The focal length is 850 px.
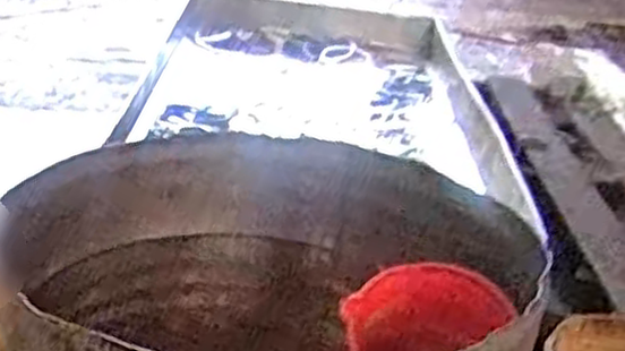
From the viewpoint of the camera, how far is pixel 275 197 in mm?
1139

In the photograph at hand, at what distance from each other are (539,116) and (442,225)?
1.20 metres

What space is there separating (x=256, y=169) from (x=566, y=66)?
1.65 metres

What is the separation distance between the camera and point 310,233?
3.783ft

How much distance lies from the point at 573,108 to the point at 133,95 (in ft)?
3.54

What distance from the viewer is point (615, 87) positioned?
2520 millimetres

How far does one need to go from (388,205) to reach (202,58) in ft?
4.56

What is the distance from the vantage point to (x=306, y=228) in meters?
1.15

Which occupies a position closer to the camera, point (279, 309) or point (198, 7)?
point (279, 309)

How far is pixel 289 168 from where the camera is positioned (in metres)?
1.13

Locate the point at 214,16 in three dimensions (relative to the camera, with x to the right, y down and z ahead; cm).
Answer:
(-27.2, -43.3, 235.7)

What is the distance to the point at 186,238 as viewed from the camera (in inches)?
45.95

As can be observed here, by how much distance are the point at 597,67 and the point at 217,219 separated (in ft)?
5.70

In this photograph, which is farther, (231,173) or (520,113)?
(520,113)

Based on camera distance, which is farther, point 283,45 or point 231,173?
point 283,45

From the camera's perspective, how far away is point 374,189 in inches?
43.66

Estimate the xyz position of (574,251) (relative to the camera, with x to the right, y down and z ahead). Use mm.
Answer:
(393, 121, 1415)

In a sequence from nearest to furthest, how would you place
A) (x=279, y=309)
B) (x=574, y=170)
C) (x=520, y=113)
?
(x=279, y=309) < (x=574, y=170) < (x=520, y=113)

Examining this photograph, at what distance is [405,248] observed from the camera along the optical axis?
112.2 cm

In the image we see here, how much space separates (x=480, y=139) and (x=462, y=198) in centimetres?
63.0

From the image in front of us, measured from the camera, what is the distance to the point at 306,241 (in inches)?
45.79

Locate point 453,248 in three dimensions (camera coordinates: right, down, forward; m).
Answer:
(0.168, 0.092, 1.101)

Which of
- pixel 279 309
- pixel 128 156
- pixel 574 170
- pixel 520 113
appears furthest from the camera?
pixel 520 113
